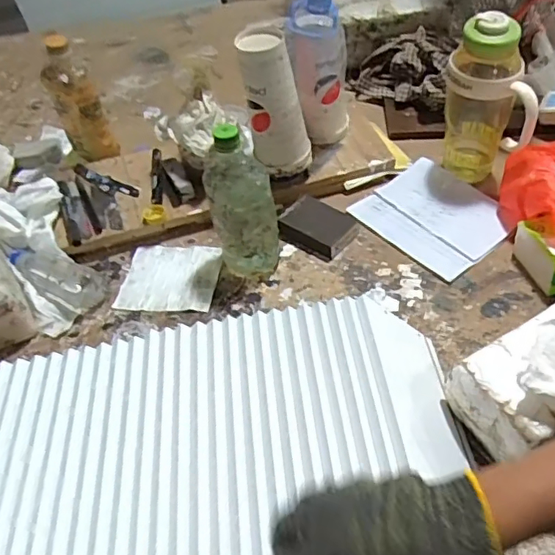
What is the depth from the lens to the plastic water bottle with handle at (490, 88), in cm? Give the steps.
Edge pixels: (486, 11), (481, 183)
True size parallel to the image plane ≈ 25.1 cm
Size in pixels = sqrt((486 - 481)^2 + (183 - 11)^2) = 172 px
Focal length ≈ 560 px
Distance = focal length * true size / size in pixels = 560 * 25.1 / 172 = 81.7 cm
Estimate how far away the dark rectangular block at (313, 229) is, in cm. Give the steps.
Edge pixels: (284, 212), (349, 243)
True size parallel to the image plane ≈ 10.4 cm
Size in pixels = sqrt((349 - 284)^2 + (243 - 212)^2) = 72 px
Distance = focal length * true size / size in pixels = 560 * 10.4 / 72 = 80.9 cm
